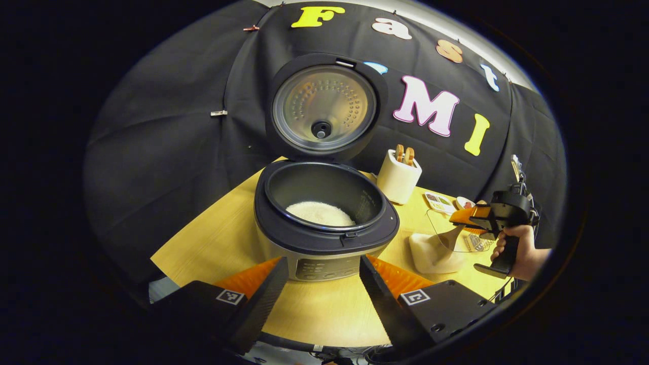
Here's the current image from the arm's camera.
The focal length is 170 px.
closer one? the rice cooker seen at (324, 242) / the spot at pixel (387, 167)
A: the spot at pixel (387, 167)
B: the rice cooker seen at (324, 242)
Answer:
B: the rice cooker seen at (324, 242)
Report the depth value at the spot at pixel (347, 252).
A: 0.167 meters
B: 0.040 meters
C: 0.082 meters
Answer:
A: 0.167 meters
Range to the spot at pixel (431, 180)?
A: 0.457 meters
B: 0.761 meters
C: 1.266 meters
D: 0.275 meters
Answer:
B: 0.761 meters
